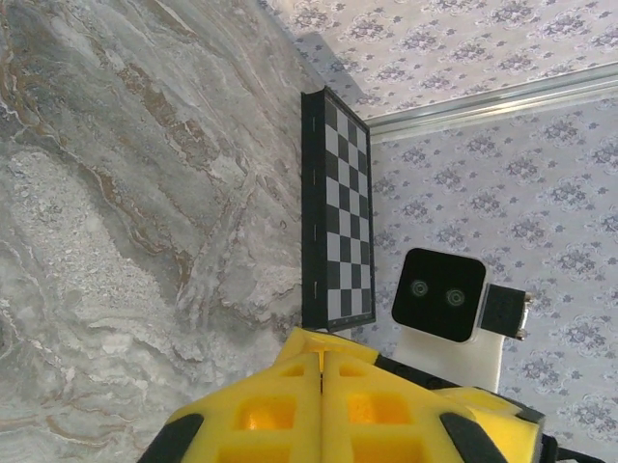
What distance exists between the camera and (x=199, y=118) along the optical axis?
0.384 metres

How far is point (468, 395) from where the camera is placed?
12.4cm

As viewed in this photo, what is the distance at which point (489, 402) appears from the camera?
123 mm

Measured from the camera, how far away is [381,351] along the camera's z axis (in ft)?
2.377

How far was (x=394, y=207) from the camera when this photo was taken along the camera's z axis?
77.8cm

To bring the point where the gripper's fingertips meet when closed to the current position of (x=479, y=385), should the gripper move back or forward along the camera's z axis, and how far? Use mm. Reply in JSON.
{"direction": "forward", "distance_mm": 77}

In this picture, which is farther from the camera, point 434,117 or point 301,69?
point 434,117

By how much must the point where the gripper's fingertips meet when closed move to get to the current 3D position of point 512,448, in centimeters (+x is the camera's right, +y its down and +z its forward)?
(5.0, 2.1, 0.3)

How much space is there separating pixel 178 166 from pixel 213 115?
82 millimetres

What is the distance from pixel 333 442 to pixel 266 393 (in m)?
0.019

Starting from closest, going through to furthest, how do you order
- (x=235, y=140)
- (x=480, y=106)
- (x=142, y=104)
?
(x=142, y=104)
(x=235, y=140)
(x=480, y=106)

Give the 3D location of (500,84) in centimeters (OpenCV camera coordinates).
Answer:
(34.0, -26.9, 68.4)

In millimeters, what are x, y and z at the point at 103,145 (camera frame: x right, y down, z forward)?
(-163, -68, 292)

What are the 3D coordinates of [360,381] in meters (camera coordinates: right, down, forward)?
(0.009, 0.029, 0.074)

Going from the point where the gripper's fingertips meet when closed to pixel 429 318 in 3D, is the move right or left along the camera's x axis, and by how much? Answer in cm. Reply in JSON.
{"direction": "right", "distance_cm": 5.5}

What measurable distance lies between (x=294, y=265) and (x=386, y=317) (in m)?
0.295

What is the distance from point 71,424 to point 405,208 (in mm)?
645

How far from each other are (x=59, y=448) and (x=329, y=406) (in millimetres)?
274

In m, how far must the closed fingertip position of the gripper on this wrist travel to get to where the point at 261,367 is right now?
0.374

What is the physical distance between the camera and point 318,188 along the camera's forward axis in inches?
21.23

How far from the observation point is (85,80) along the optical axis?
0.926ft

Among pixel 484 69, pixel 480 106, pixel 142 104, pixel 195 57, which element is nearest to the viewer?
pixel 142 104

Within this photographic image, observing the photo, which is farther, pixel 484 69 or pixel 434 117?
pixel 434 117

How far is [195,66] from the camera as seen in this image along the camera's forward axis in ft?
1.258

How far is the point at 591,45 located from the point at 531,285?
0.386 m

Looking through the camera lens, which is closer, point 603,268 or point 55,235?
point 55,235

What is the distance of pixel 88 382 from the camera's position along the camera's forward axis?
267 mm
